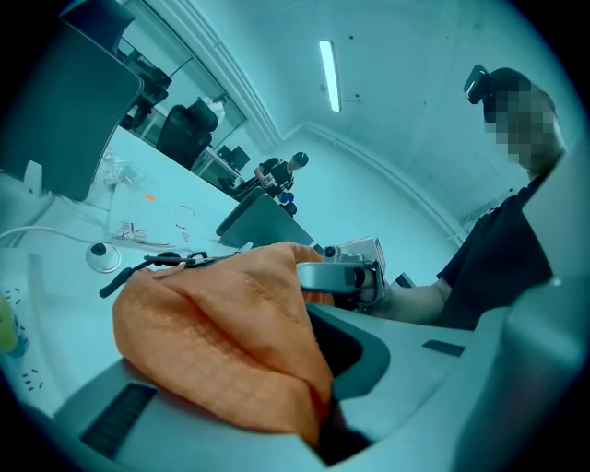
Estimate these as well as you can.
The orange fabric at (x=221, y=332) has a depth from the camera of 5.6 cm.
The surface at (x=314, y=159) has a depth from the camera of 259.9 cm.
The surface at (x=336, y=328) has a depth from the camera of 6.9 cm.
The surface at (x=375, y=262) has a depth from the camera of 17.6 cm.
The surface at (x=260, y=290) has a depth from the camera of 7.4 cm.
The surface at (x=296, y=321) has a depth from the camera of 7.3 cm.
